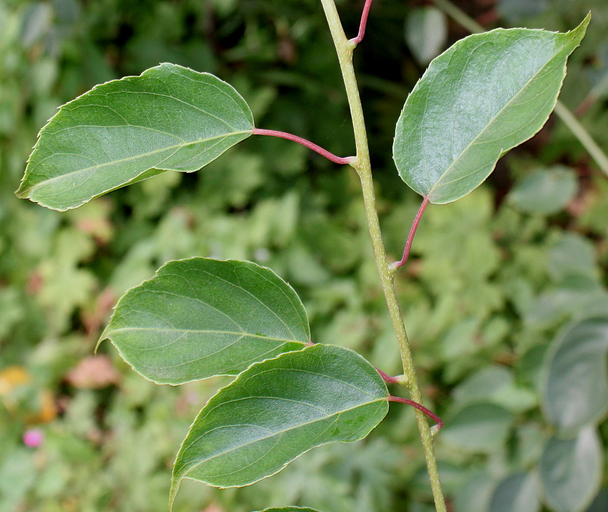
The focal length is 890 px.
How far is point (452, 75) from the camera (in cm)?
29.2
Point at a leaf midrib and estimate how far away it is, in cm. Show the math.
Pixel: (271, 435)
Edge pixels: (180, 475), (384, 396)
Apparent span = √((384 - 180)² + (475 - 396)²) = 219 px
Actual span ≈ 7.2 cm
Distance from the camera = focal length · actual span / apparent span = 890 · 7.2 / 219 = 29.3 cm
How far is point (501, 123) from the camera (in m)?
0.28
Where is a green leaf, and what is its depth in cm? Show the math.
Pixel: (134, 134)
Edge pixels: (22, 181), (239, 96)
Apparent span = √((239 - 22)² + (181 - 96)²) = 233 px
Actual span ≈ 7.7 cm
Distance from the camera = focal length · actual span / apparent span = 890 · 7.7 / 233 = 29.4 cm
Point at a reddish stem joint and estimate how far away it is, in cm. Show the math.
Pixel: (305, 143)
Edge pixels: (253, 128), (350, 162)
Apparent span = √((350 - 253)² + (162 - 128)²) = 103 px
Actual span ≈ 3.5 cm
Distance from the camera = focal length · actual span / apparent span = 890 · 3.5 / 103 = 30.2 cm
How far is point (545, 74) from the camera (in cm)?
27.7
